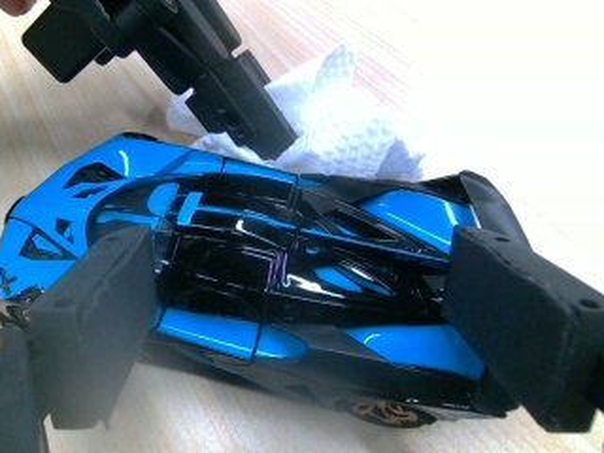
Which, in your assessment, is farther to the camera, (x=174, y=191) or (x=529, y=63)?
(x=529, y=63)

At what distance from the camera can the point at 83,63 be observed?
12.4cm

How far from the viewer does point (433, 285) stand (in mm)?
106

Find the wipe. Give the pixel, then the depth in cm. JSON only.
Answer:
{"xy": [346, 121], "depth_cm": 13.8}

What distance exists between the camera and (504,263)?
0.244ft

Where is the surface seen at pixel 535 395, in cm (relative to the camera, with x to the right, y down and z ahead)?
(3.5, 2.6, 6.6)

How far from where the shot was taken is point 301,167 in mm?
143

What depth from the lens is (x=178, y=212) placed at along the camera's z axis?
106 mm

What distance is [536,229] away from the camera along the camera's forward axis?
0.161m

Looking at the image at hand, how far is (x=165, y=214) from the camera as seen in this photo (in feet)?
0.373

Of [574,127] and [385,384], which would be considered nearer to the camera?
[385,384]

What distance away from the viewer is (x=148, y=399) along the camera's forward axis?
10.8 cm

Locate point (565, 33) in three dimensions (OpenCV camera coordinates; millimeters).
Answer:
(156, -115, 258)

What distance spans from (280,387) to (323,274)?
0.103 feet

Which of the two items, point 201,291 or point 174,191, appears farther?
point 174,191

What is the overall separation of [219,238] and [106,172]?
5.4 cm

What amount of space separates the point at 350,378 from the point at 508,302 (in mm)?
39
